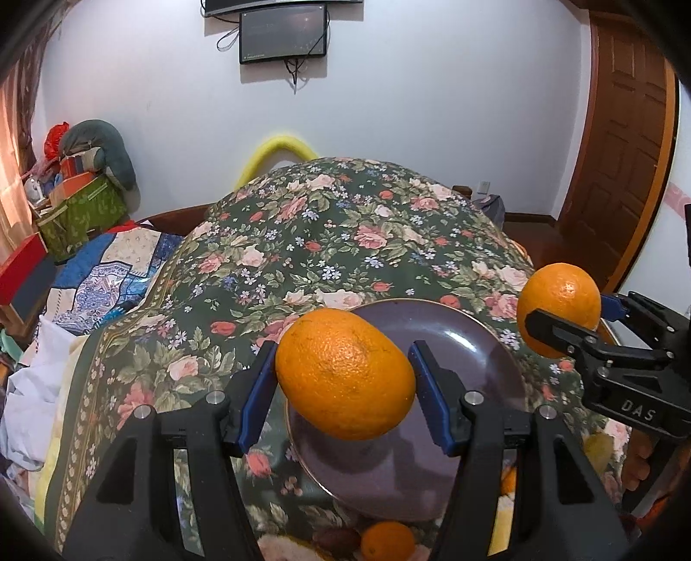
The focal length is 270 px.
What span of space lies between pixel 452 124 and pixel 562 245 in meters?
1.310

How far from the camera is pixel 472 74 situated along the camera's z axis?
1.033 metres

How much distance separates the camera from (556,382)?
20.1 cm

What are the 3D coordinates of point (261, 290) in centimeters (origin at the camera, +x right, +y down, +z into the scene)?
(-10.4, 1.5, 31.9)

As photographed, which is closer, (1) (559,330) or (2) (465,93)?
(1) (559,330)

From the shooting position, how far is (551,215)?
1770 millimetres

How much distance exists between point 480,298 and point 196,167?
56.84 inches

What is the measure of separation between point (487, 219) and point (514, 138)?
1.396 m

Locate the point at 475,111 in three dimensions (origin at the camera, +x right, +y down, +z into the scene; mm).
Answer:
(757, -978, 1192)

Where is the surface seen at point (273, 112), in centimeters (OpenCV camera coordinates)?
(-35.8, -81.5, 108.7)

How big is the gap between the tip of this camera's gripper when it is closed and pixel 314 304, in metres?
0.173

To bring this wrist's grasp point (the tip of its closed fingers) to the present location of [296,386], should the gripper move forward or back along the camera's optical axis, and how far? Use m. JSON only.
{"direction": "back", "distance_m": 0.040}

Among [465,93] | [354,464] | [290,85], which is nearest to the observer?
[354,464]

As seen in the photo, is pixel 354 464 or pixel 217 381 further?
pixel 217 381

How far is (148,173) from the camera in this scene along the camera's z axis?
110.9cm

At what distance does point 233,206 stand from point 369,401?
1.726 ft

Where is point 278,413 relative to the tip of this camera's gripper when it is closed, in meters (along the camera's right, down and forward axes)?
(-0.052, 0.070, 0.052)

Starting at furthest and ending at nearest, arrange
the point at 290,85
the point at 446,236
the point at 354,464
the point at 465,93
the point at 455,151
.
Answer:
the point at 455,151 > the point at 465,93 > the point at 290,85 > the point at 446,236 > the point at 354,464

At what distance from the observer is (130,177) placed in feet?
3.337

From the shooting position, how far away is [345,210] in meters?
0.449

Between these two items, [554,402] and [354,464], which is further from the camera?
[554,402]

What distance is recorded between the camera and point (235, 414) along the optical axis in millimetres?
68

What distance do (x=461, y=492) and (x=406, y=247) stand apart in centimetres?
35.4

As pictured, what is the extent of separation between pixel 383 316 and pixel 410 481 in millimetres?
149

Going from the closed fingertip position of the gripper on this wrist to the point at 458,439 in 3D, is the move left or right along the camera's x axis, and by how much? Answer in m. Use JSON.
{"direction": "right", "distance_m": 0.032}

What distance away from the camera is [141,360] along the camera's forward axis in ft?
0.636

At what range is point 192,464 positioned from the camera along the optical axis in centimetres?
4.4
